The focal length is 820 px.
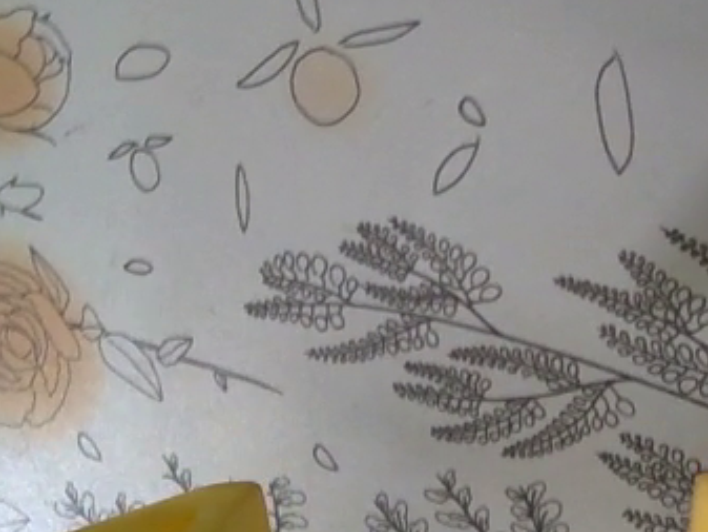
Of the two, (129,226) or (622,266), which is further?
(129,226)

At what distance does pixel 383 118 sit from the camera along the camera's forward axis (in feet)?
0.322

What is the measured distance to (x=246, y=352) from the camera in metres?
0.114

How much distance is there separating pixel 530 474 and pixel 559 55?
0.168 ft

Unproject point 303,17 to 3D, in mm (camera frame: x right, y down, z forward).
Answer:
(-6, -30, 99)

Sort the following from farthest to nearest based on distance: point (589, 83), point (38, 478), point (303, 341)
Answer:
point (38, 478) > point (303, 341) > point (589, 83)

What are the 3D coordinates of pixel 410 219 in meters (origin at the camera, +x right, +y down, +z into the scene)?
(0.007, -0.006, 0.100)

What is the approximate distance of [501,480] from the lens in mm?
104

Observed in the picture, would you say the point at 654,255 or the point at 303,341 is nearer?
the point at 654,255

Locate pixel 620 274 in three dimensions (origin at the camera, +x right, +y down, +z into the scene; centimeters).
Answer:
(3.1, 0.1, 9.2)

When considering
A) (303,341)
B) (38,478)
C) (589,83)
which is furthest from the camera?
(38,478)

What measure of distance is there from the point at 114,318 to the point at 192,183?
2.4 centimetres

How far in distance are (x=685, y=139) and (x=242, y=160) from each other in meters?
0.055

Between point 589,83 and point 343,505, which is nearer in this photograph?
point 589,83

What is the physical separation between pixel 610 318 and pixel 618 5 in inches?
1.40

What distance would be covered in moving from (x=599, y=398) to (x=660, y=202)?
0.025 metres

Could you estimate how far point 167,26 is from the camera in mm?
106

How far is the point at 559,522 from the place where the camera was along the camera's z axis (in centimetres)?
10.2

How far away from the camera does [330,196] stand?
0.103m

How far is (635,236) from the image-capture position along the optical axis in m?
0.090

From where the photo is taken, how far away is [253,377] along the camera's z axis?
0.375 ft

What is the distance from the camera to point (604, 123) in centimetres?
8.8
